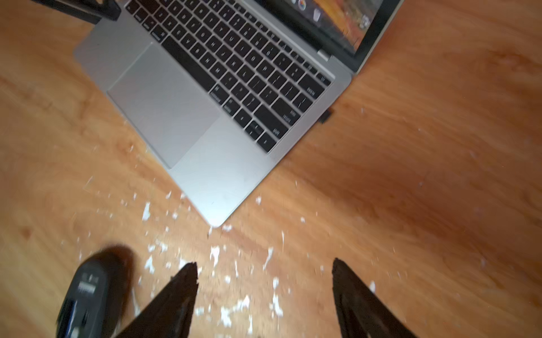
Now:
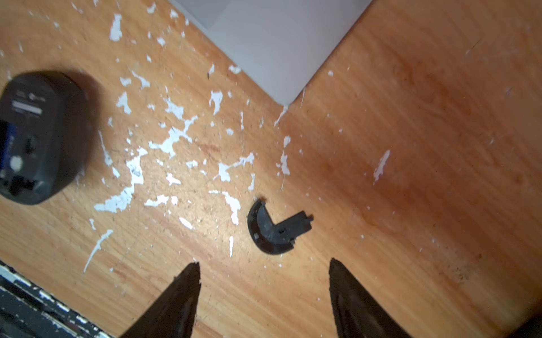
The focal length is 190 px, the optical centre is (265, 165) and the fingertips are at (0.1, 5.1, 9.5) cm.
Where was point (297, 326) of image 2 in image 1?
out of view
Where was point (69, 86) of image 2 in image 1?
[113, 263]
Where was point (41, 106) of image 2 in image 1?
[95, 285]
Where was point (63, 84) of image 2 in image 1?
[110, 263]
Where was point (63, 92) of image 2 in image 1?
[109, 270]
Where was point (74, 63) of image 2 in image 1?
[119, 239]
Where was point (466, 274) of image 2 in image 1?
out of view
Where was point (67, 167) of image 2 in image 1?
[108, 325]
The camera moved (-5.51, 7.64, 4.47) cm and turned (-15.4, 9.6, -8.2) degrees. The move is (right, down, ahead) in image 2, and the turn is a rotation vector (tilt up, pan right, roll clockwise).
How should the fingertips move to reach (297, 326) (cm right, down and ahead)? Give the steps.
Match in image 1: out of view, so can't triangulate
Depth ≈ 19.7 cm
Right of the camera ≈ 3.3 cm
Down from the camera ≈ 15.7 cm
From the fingertips = (right, down, depth) - fingertips = (3.3, 15.7, 19.7) - (0.1, 5.1, 9.5) = (3.2, 10.6, 10.2) cm
Between the fingers? no
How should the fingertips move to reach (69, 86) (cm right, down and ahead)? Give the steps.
Match in image 1: (113, 263)
Lens distortion: small, but non-square pixels can throw off triangulation
Depth ≈ 14.9 cm
Right of the camera ≈ -15.4 cm
Down from the camera ≈ -5.8 cm
From the fingertips = (right, down, depth) - fingertips = (-15.4, -5.8, 14.9) - (0.1, 5.1, 9.5) = (-15.5, -10.9, 5.4) cm
Between the fingers? no
